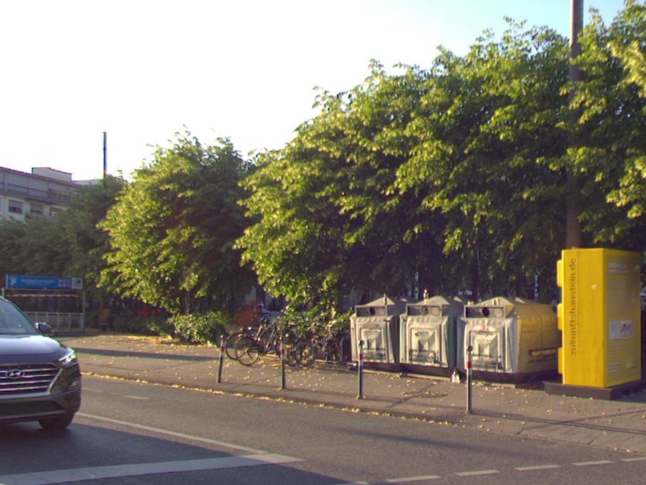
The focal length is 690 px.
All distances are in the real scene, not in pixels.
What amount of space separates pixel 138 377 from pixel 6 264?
4162 centimetres

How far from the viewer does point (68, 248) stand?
46358 millimetres

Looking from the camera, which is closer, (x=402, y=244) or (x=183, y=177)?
(x=402, y=244)

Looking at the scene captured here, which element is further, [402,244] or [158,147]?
[158,147]

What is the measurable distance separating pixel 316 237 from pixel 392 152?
12.3 feet

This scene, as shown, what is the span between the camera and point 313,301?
61.6ft

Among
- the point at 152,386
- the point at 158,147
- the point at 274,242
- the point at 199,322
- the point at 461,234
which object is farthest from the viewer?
the point at 158,147

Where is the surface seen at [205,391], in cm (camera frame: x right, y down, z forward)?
(-224, 282, 1371)

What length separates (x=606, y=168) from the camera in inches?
452

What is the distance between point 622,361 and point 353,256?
316 inches

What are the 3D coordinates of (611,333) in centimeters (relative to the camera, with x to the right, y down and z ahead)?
(477, 145, 1086)

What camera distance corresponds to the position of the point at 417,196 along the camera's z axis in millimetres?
15435

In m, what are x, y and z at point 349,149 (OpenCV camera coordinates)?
(0.68, -2.24, 17.33)

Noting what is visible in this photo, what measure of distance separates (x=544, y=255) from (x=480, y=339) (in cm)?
227

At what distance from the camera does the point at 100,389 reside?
1397cm

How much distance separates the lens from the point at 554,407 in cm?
1052

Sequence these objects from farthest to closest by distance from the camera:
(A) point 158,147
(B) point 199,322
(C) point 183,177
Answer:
(A) point 158,147
(C) point 183,177
(B) point 199,322

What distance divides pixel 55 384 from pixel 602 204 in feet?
30.9

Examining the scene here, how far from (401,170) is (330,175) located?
7.28 feet

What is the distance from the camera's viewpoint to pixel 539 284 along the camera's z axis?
46.4 feet

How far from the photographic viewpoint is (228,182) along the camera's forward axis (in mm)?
26856

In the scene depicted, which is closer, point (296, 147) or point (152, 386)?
point (152, 386)

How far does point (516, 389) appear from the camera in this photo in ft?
39.9
